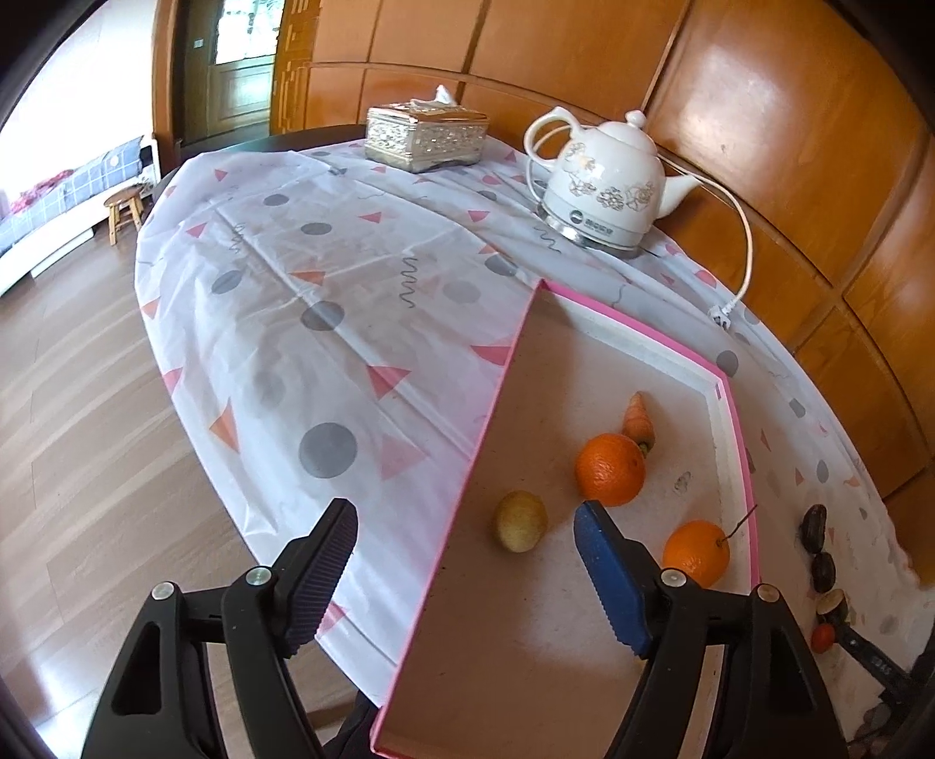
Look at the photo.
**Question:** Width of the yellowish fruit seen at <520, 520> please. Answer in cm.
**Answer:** 2.4

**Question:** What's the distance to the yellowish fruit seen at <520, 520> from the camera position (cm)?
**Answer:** 14.8

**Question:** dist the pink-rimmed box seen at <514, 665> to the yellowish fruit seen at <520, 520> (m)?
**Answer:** 0.069

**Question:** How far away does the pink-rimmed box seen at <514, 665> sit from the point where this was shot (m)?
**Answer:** 0.128

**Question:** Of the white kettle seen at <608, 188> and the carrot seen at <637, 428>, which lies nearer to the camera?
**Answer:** carrot

